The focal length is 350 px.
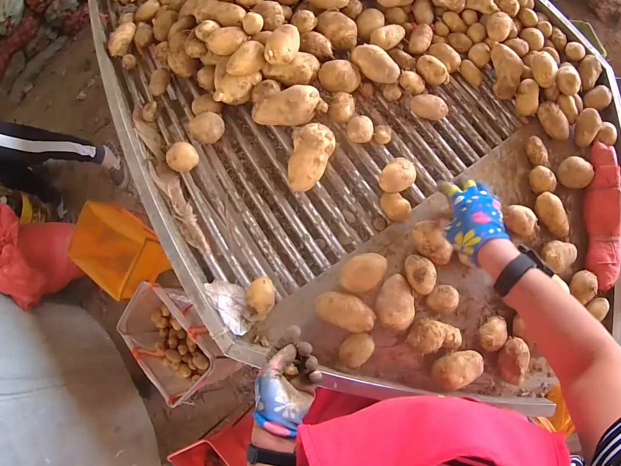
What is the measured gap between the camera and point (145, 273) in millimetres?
875

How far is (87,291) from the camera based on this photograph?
5.051ft

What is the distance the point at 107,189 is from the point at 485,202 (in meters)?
1.797

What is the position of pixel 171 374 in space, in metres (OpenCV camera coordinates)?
(-0.423, 0.419, 0.925)

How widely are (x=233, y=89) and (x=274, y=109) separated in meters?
0.101

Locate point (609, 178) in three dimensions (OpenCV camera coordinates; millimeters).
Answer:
(558, -90, 476)

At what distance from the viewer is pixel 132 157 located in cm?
61.8

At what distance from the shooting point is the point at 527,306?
0.364 m

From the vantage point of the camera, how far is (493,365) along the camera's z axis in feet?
1.701

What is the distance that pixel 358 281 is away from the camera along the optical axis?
0.529m

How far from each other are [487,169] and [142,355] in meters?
0.957

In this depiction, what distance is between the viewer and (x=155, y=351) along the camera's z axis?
36.62 inches

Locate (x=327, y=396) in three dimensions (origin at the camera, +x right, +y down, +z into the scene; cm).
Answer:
(2.4, 34.1, 67.5)

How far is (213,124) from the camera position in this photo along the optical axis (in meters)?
0.614

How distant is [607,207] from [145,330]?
1.176 meters

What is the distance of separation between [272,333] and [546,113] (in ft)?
2.160

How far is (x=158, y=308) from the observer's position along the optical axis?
0.968 m
